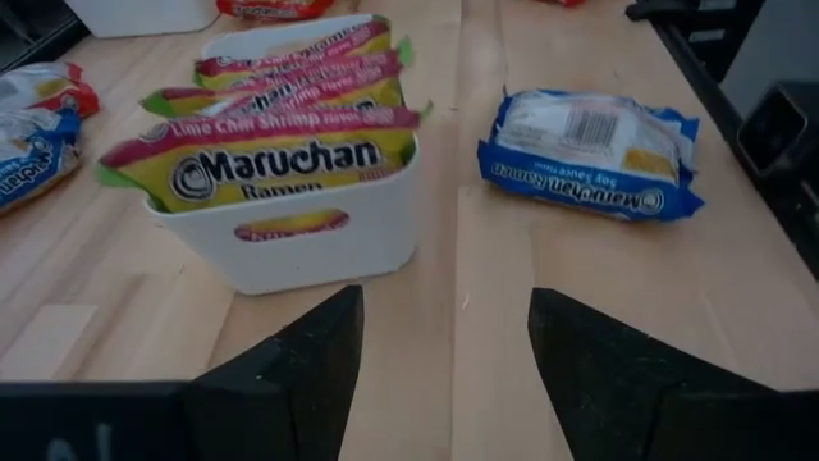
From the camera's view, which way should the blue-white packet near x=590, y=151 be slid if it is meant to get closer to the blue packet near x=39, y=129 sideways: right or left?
left
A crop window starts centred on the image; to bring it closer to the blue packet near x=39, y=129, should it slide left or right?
left
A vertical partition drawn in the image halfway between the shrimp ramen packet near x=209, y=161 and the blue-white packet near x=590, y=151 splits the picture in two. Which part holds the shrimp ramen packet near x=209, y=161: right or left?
left
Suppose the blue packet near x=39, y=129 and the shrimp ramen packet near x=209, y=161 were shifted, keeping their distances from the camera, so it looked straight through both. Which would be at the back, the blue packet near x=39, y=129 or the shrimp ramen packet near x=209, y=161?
the blue packet
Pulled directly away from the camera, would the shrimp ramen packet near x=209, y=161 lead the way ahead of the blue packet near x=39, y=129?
no
